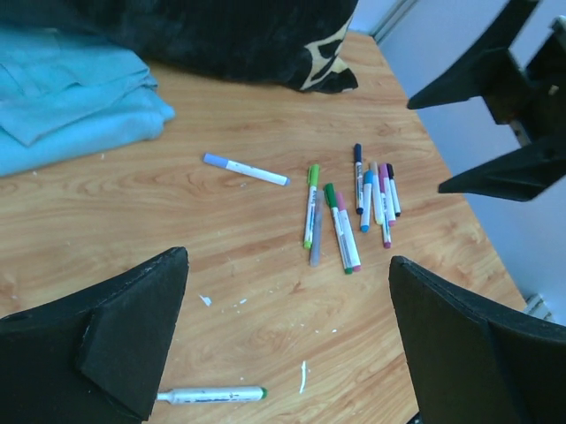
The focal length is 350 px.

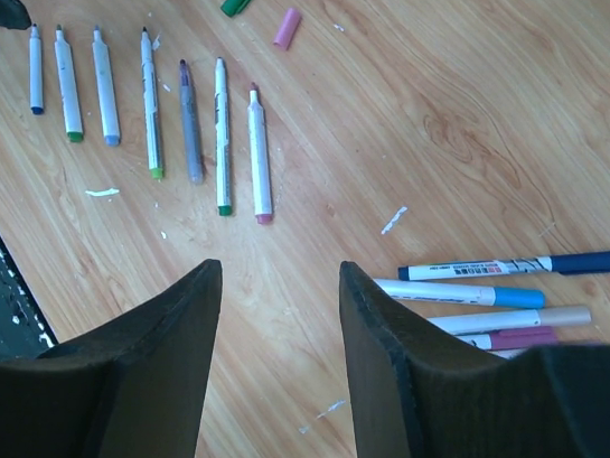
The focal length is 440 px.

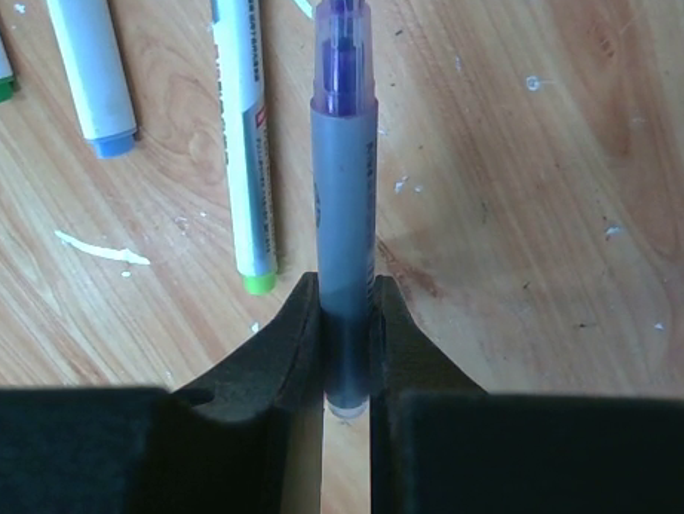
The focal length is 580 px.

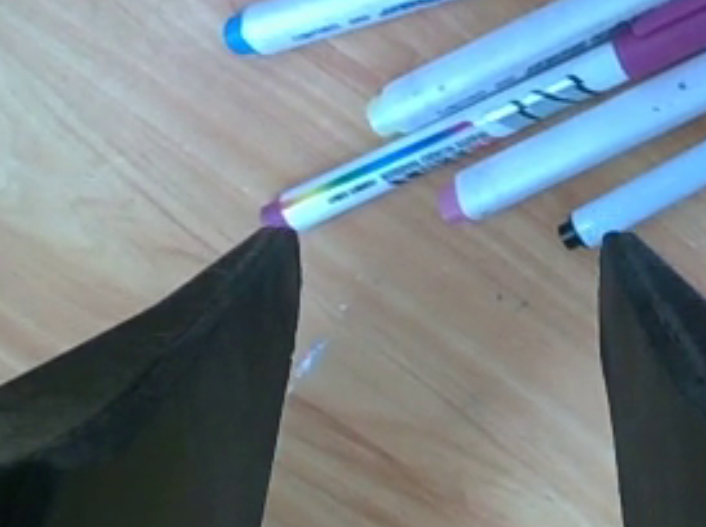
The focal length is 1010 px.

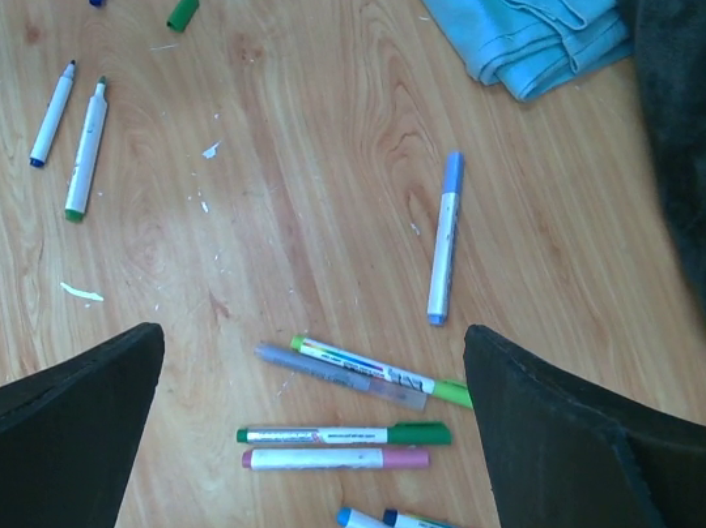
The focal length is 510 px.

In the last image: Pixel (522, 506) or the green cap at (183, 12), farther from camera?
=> The green cap at (183, 12).
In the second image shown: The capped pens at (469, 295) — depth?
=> 0.298 metres.
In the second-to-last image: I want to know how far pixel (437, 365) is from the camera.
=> 0.273 metres.
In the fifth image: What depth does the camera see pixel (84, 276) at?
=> 0.356 metres.
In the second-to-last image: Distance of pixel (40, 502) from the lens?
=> 0.070 metres.
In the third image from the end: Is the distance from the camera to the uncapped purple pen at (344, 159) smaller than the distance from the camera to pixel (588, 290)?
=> Yes.
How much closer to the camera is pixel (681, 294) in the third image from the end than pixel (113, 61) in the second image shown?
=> 0.245 metres.
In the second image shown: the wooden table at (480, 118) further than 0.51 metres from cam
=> No.
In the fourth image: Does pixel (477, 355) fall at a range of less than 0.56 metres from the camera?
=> Yes.
